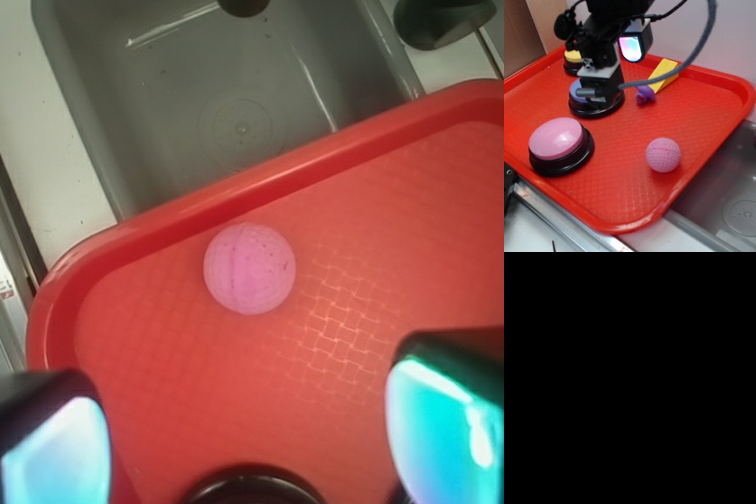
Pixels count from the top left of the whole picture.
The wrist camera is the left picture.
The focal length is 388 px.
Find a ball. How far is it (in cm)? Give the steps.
Pixel: (249, 269)
Edge pixels: (237, 311), (261, 225)
Span in pixels = sqrt((261 - 237)^2 + (311 - 225)^2) = 89 px
Physical span: about 3.9 cm
Depth = focal length * physical span / span in pixels = 388 * 3.9 / 89 = 17.0 cm
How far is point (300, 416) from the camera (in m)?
0.190
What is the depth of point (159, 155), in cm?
20.6
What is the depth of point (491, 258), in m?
0.198
